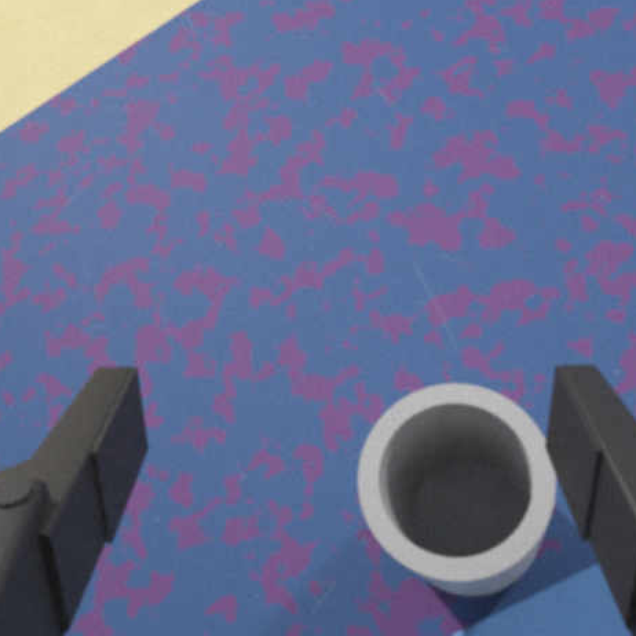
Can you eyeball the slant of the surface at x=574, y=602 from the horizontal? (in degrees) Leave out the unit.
0
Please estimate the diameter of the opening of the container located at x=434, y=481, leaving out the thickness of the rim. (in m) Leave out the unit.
0.03
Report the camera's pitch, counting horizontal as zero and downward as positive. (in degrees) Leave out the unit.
64
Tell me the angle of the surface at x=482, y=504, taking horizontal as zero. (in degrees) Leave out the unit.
0
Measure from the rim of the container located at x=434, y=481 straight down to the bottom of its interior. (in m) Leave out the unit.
0.05
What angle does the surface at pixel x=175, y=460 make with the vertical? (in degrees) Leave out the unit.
90
